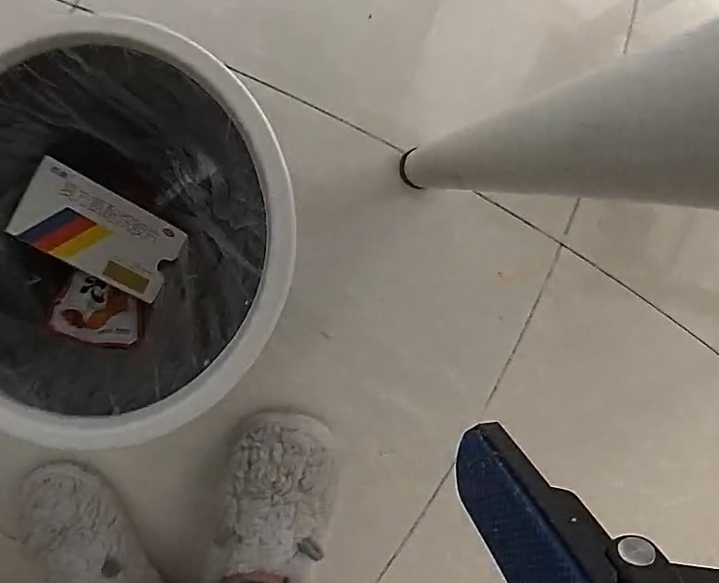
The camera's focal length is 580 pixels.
Of the two, the box at (96, 228) and pixel (367, 279), which is closest to the camera?

Looks like the box at (96, 228).

How far from the slippers at (274, 493) is the box at (96, 228)?

29.7 cm or so.

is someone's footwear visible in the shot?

yes, it is

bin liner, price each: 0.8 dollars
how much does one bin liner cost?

one bin liner costs 0.8 dollars.

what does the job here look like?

throwing away trash

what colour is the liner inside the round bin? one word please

black

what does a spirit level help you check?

it helps you check whether a surface is level or upright.

